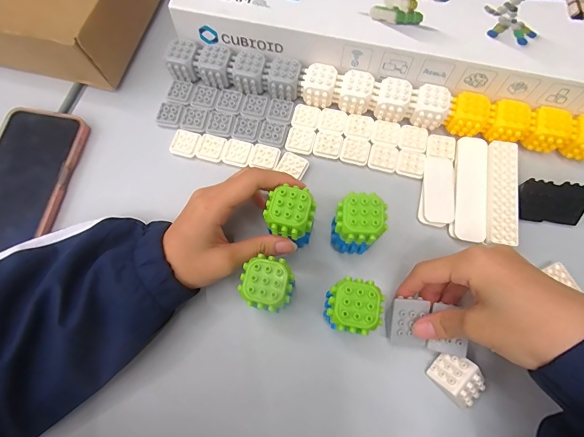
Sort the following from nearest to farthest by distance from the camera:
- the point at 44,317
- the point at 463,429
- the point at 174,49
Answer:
the point at 44,317
the point at 463,429
the point at 174,49

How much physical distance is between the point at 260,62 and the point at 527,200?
0.934ft

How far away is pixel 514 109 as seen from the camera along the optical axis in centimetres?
31.6

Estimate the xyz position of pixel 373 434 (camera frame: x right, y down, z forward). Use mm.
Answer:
(65, 173, 267)

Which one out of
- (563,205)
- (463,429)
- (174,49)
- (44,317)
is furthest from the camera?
(174,49)

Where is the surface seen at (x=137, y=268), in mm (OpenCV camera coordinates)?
(-118, 39, 256)

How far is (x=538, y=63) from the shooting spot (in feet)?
0.982

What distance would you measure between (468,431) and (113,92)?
47.1 cm

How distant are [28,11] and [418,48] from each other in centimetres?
51.8

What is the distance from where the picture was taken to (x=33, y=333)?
236 mm

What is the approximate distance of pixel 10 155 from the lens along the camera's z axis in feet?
1.090

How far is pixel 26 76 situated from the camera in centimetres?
40.0

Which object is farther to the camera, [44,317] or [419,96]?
[419,96]

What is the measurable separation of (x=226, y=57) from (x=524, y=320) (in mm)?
337

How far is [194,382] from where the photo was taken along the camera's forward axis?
0.936ft

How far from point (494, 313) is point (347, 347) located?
4.86 inches

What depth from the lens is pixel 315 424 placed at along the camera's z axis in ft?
0.893

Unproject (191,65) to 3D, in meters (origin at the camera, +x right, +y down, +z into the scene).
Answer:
(-0.105, -0.159, 0.347)

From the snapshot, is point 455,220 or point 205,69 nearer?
point 455,220

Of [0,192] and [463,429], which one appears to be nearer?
[463,429]

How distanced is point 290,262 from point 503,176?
0.710ft

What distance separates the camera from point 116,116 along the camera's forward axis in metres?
0.361

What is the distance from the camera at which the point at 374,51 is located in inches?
12.58
